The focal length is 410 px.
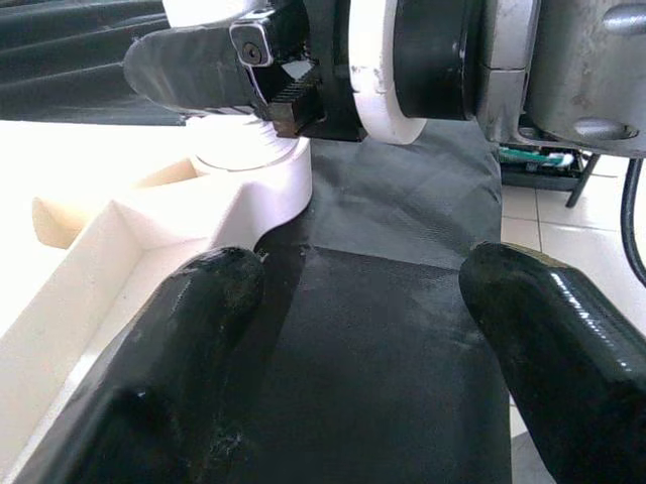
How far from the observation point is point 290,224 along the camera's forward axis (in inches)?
7.58

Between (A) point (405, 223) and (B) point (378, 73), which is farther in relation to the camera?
(A) point (405, 223)

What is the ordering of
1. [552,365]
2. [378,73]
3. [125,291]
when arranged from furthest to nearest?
[125,291], [378,73], [552,365]

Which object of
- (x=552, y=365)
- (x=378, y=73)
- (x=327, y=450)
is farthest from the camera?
(x=327, y=450)

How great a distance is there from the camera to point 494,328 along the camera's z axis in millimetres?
84

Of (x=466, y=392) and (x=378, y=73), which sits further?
(x=466, y=392)

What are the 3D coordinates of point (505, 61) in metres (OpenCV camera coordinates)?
(0.036, -0.038, 0.084)

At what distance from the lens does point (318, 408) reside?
132 mm

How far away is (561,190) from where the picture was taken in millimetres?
866

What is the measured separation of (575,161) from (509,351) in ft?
3.026

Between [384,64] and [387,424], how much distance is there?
10.2cm

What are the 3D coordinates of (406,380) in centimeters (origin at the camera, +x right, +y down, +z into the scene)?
(2.6, 4.5, 13.6)

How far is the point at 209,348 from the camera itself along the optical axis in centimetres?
6.7

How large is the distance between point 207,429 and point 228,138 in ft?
0.387

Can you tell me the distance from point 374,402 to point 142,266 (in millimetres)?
111

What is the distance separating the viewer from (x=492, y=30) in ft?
0.269

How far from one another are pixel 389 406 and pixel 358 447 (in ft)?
0.051

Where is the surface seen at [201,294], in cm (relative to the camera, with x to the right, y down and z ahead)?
(-2.2, 0.9, 7.4)

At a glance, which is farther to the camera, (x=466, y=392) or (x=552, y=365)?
(x=466, y=392)

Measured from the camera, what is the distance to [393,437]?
0.124 metres

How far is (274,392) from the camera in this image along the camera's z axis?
137mm

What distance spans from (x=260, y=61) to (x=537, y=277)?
7.6cm

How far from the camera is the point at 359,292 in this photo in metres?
0.162
